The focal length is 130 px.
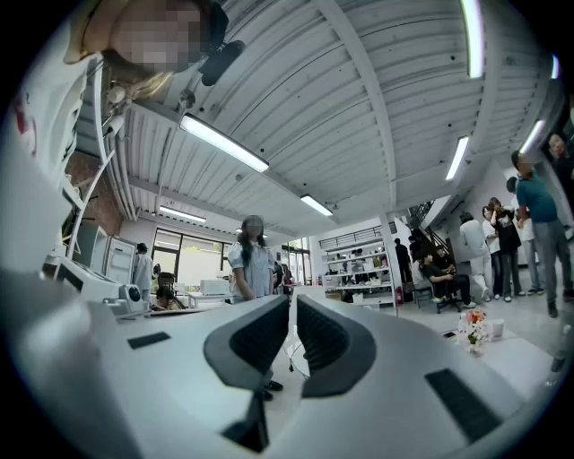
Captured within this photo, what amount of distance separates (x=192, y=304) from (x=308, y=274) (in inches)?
193.55

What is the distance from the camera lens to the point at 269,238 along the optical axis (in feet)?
19.07

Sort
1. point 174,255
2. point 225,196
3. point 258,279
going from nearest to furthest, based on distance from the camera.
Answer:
1. point 258,279
2. point 225,196
3. point 174,255

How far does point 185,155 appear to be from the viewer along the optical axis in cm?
191.0

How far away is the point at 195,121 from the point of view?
1.10 metres

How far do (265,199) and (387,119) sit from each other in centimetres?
302.9

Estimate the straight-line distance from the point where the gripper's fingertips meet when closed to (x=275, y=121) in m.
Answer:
2.17

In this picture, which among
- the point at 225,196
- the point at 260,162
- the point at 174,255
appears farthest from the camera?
the point at 174,255

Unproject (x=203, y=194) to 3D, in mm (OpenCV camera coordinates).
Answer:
(-2200, -853, 3055)

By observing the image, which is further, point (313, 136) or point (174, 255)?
point (174, 255)

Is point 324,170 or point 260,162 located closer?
point 260,162

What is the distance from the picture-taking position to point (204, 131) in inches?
49.17

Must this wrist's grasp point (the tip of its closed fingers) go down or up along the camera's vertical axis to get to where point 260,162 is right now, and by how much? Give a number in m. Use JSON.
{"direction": "up", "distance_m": 1.008}

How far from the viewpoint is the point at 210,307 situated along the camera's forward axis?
1.95m

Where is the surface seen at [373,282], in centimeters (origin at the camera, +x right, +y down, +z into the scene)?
(234.1, 152.0, 328.0)

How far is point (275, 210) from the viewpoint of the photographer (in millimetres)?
4036

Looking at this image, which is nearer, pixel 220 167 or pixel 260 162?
pixel 260 162

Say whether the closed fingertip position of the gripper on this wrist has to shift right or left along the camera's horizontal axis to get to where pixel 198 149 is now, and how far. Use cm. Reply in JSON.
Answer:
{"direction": "left", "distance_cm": 154.7}

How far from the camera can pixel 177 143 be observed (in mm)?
1653

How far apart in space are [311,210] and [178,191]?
376.4 centimetres

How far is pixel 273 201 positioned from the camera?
11.720ft

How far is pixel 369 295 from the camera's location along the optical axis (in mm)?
3641

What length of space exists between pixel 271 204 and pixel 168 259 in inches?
176.48

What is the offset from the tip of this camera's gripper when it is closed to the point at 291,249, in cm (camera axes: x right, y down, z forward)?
(7.3, 91.5, 600.1)

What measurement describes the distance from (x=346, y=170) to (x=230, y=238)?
515.4 cm

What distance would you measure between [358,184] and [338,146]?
1.30 meters

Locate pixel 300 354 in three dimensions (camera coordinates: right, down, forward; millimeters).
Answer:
(56, 679, 571)
